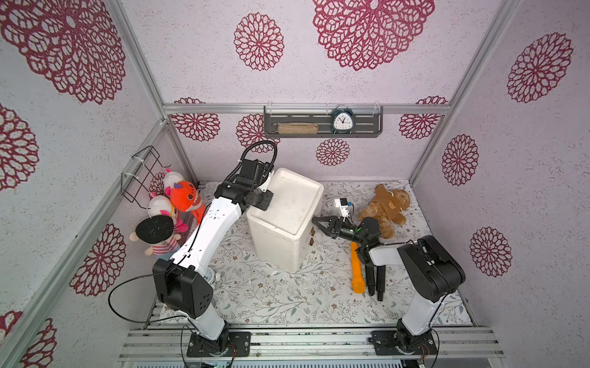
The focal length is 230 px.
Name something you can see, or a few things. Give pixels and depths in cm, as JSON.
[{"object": "white plastic drawer cabinet", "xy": [282, 234], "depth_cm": 73.7}, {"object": "brown gingerbread plush toy", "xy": [386, 207], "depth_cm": 102.4}]
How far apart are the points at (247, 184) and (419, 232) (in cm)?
84.1
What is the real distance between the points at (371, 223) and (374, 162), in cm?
58.3
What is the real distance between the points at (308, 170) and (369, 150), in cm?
32.7
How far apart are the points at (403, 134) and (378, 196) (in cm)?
31.4
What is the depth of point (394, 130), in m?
1.053
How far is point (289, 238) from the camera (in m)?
0.734
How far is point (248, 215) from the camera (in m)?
0.757
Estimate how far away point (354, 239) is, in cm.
78.4
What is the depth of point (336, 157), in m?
1.178
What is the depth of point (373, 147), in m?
1.126
